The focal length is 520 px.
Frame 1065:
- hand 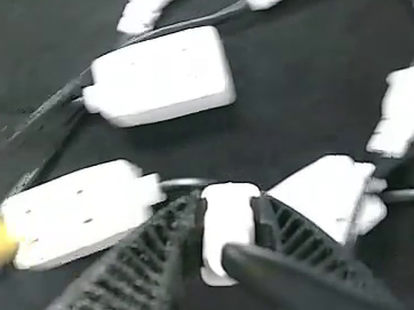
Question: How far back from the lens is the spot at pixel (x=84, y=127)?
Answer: 9.0 inches

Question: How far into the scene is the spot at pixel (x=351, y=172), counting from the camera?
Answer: 7.3 inches

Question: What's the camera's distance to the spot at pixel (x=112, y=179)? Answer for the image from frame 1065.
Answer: 7.8 inches

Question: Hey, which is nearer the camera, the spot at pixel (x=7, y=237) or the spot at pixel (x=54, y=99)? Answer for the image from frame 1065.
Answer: the spot at pixel (x=7, y=237)

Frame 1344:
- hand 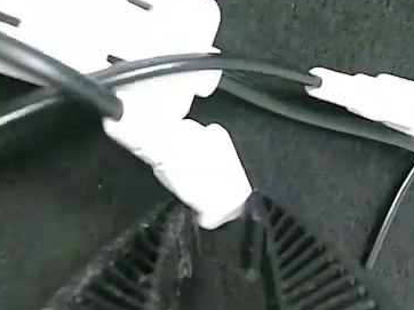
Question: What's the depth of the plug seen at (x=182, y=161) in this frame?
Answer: 4.3 inches

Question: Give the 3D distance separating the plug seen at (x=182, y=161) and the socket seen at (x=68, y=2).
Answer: 1.5 inches

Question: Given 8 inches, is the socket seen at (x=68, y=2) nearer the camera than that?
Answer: yes

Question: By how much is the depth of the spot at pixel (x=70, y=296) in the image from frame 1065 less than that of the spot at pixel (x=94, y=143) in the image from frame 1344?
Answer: 1.0 inches

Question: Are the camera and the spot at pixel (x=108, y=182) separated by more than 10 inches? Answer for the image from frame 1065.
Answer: no

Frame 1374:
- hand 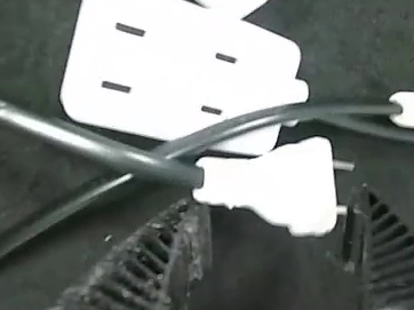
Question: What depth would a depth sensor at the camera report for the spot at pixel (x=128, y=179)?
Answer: 5.2 inches

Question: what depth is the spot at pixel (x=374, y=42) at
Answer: 5.6 inches

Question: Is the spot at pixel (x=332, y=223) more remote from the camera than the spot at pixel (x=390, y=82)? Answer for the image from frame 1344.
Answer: yes

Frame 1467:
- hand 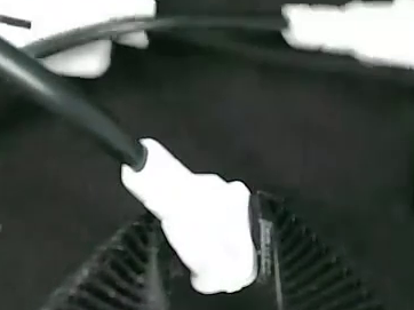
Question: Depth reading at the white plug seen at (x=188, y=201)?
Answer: 4.4 inches

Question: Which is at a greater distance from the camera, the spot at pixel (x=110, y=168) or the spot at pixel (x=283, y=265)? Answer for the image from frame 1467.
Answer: the spot at pixel (x=110, y=168)

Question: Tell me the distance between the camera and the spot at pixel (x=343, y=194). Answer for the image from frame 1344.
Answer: 6.2 inches

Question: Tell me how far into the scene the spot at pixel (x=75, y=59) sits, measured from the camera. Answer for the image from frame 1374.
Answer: 4.2 inches

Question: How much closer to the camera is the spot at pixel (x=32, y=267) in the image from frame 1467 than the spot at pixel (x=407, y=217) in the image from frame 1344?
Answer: 1.4 inches

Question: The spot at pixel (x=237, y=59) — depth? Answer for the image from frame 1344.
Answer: 4.5 inches

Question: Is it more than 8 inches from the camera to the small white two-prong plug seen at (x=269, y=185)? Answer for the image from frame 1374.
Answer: no

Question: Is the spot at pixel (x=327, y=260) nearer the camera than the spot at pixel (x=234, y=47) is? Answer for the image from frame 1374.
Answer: no

